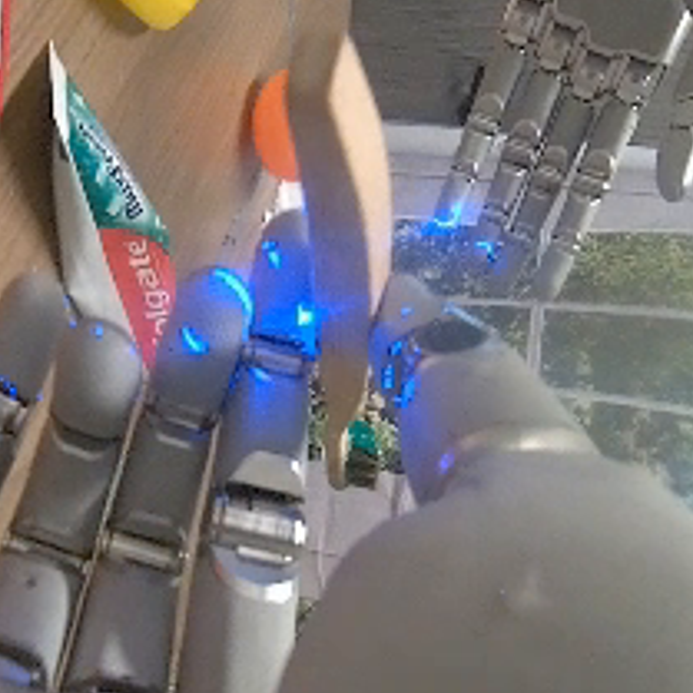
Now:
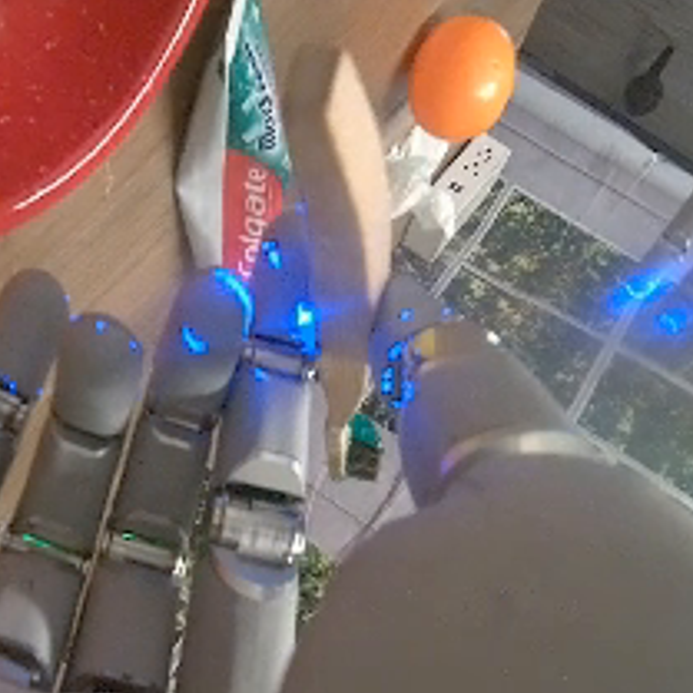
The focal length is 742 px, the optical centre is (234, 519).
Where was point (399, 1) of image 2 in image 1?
[216, 75]
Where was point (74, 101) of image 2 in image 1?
out of view
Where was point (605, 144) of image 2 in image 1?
[455, 145]
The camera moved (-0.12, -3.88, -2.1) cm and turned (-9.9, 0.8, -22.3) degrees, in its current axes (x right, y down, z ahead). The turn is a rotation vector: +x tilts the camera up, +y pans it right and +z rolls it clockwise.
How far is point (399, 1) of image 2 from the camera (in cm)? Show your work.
In image 1: (216, 75)
Lens distortion: small, but non-square pixels can throw off triangulation
Depth: about 46.0 cm
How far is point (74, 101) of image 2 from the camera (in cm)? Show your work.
In image 1: out of view, so can't triangulate
Depth: about 20.0 cm
